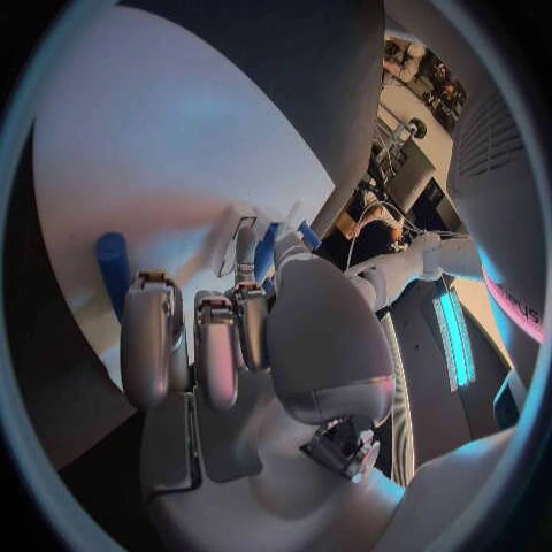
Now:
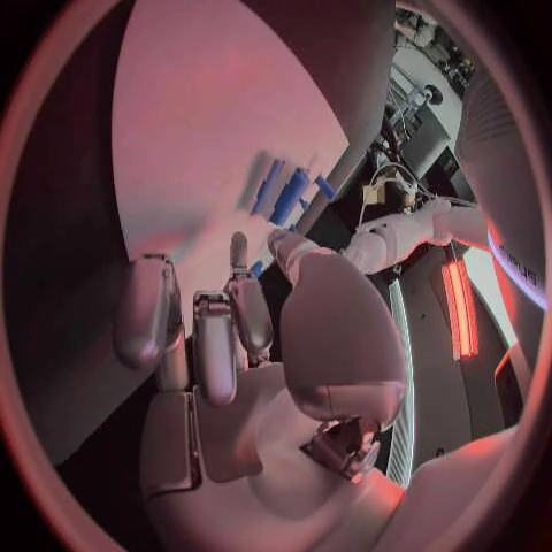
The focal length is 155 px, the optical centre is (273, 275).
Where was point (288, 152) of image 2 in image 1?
[261, 207]
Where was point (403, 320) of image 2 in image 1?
[395, 348]
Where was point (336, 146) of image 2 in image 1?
[320, 192]
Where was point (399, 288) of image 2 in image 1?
[391, 321]
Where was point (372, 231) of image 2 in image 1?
[360, 275]
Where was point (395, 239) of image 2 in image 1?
[384, 281]
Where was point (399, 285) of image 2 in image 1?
[391, 318]
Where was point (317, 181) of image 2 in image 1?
[301, 228]
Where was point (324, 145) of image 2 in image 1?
[308, 192]
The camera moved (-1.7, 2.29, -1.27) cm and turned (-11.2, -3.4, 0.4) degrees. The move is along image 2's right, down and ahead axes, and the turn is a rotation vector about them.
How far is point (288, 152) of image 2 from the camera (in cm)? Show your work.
Match in image 1: (261, 207)
Lens distortion: too large to triangulate
Depth ~ 14.5 cm
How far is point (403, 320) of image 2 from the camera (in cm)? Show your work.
Match in image 1: (395, 348)
Lens distortion: too large to triangulate
Depth ~ 191.6 cm
